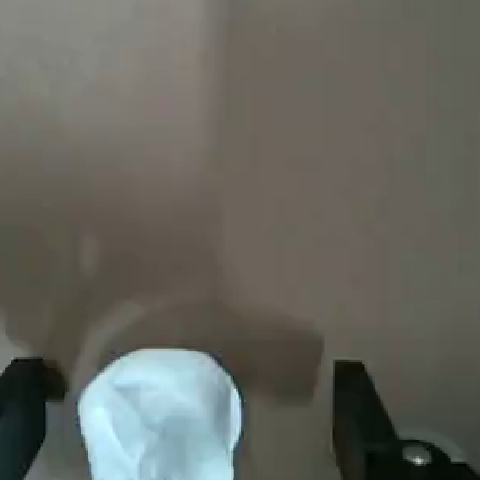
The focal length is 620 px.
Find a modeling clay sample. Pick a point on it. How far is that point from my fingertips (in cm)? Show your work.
Where the fingertips would meet: at (191, 381), depth ≈ 15.6 cm
Modeling clay sample: at (161, 447), depth ≈ 14.5 cm
Ahead = object depth - fingertip depth = 14.5 - 15.6 = -1.1 cm
Right of the fingertips ≈ -0.6 cm
Down from the fingertips ≈ 1.2 cm
Distance = √(ahead² + right² + down²) = √((-1.1)² + (-0.6)² + 1.2²) = 1.7 cm
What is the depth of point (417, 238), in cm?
14.5
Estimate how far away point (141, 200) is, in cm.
14.1
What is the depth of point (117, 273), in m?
0.146
